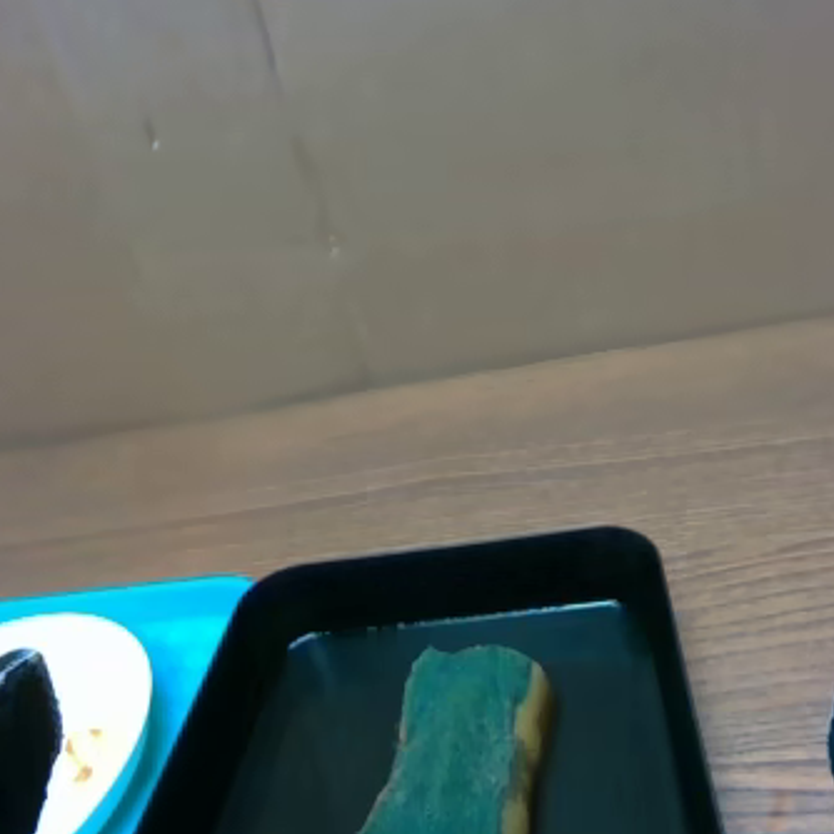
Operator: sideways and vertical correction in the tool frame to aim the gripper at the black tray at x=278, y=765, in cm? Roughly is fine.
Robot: 7 centimeters to the left and 20 centimeters down.
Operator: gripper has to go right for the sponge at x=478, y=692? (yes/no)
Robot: Yes.
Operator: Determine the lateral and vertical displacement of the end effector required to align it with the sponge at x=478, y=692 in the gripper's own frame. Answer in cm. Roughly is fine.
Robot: 1 centimeter to the right and 15 centimeters down.
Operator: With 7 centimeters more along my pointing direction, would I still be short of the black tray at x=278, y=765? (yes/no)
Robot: Yes.
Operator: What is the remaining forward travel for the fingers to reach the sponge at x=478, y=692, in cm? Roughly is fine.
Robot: 16 centimeters.
